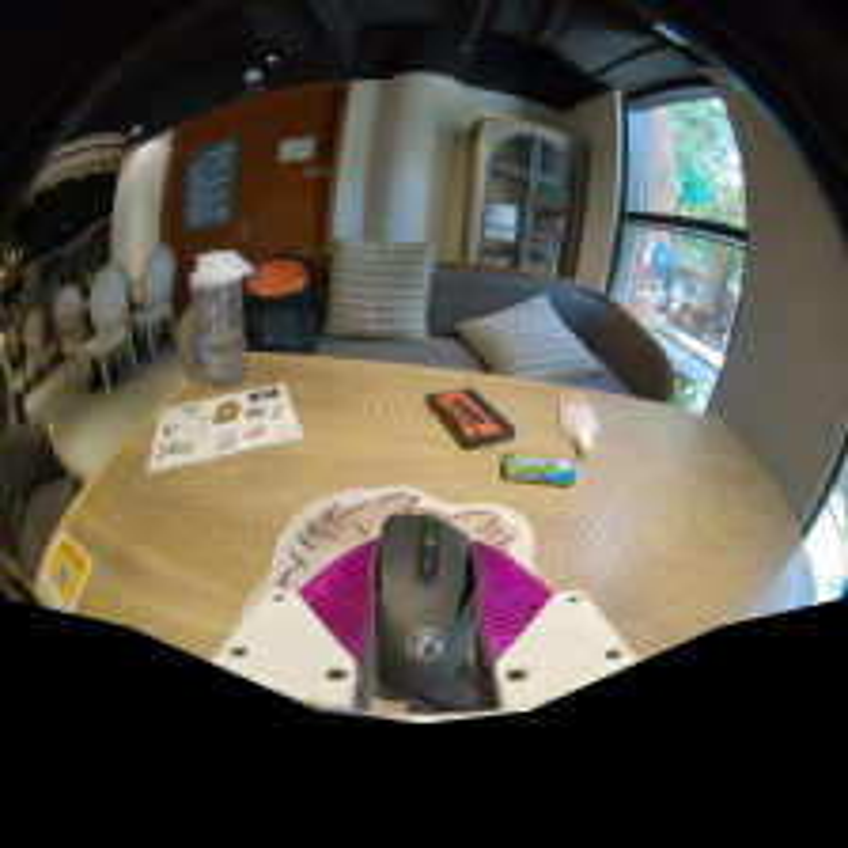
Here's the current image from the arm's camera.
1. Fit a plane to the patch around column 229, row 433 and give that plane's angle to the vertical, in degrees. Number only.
90
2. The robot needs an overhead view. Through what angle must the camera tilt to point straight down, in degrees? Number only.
57
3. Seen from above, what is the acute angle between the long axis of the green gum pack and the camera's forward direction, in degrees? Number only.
85
